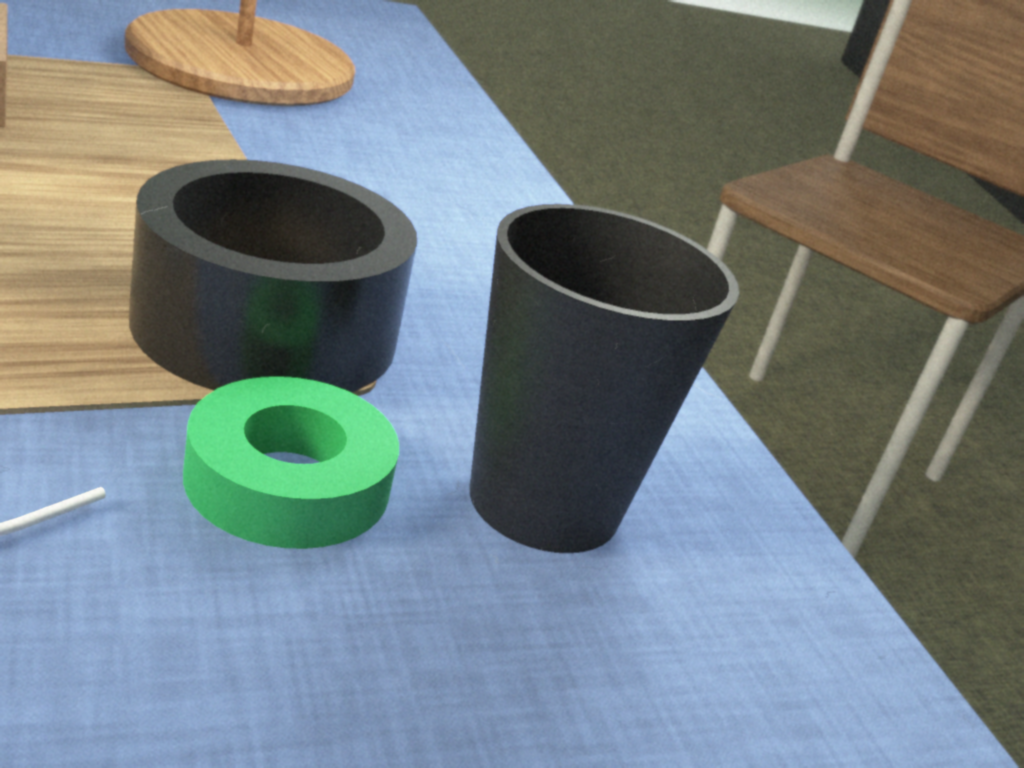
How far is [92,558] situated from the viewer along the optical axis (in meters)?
0.32

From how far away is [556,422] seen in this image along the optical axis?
33.8 centimetres

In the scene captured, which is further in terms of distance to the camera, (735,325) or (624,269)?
(735,325)

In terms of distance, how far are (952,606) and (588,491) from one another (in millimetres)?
1579

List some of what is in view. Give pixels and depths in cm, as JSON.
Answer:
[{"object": "cup", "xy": [586, 367], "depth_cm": 32.4}]

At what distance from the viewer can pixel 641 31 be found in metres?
4.67

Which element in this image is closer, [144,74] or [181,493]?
[181,493]

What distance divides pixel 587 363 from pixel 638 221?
7.2 cm

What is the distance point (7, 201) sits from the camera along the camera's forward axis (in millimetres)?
483

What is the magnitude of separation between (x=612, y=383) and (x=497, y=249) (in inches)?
2.04

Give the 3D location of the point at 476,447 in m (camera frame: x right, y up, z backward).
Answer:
(-0.011, -0.021, -0.372)

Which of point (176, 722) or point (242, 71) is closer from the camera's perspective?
point (176, 722)

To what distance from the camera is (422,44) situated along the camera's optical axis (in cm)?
84.2

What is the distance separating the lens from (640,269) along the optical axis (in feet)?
1.24

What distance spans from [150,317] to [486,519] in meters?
0.14

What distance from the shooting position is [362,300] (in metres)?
0.40

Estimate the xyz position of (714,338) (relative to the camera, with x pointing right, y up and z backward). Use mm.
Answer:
(59, 13, -337)

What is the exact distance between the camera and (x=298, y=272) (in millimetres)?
383
